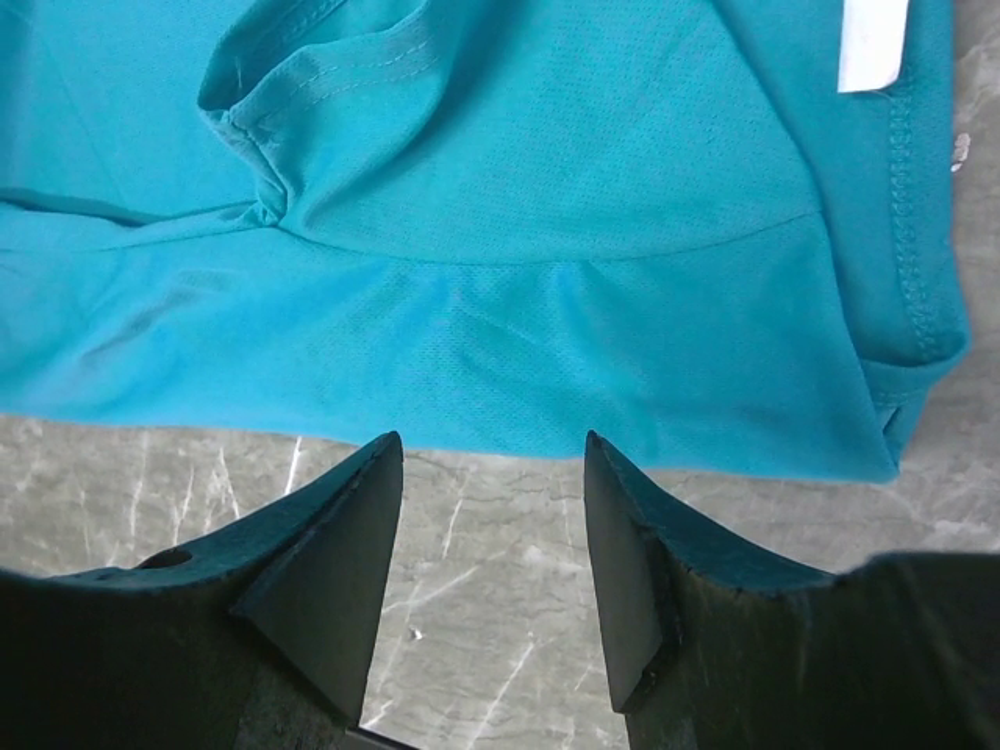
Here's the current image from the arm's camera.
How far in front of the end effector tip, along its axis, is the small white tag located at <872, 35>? 7 centimetres more.
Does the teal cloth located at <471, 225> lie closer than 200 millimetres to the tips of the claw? Yes.
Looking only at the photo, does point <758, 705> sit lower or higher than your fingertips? In the photo, point <758, 705> appears lower than the fingertips.
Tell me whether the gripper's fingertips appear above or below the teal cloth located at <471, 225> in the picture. In the picture, the gripper's fingertips are below the teal cloth located at <471, 225>.
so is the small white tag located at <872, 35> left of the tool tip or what No.
